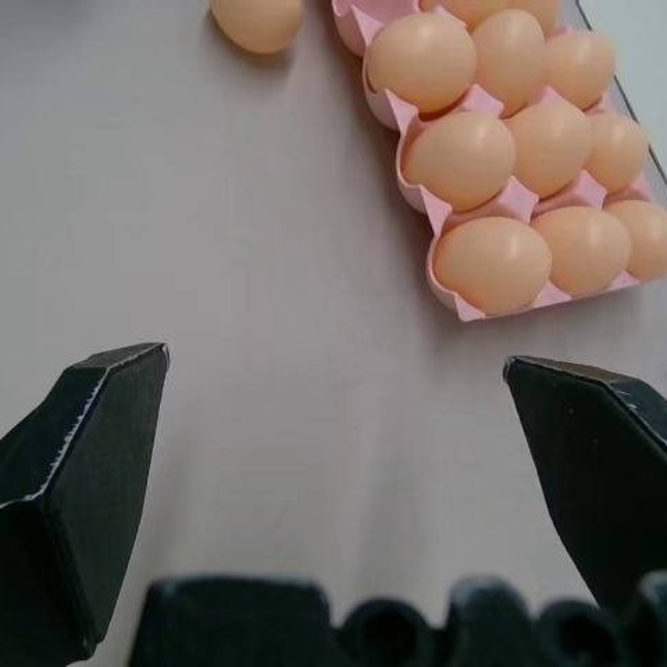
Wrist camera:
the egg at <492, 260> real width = 42 mm
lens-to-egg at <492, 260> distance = 209 mm
